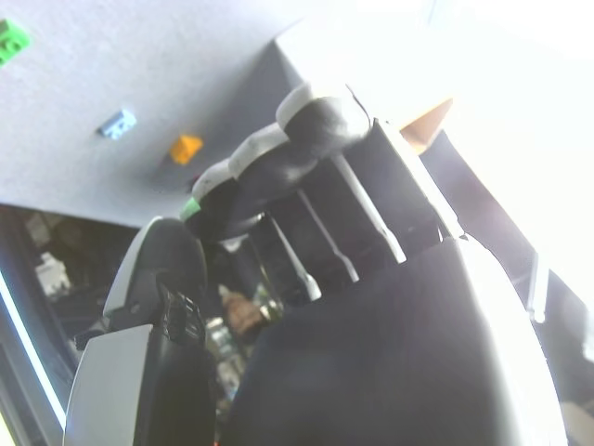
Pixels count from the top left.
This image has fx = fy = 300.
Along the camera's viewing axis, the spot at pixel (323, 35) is 34.0 centimetres out.
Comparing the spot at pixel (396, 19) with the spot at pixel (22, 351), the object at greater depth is the spot at pixel (22, 351).
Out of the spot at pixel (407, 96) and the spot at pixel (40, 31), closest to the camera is the spot at pixel (40, 31).
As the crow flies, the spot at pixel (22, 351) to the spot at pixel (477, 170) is 88.6 centimetres.
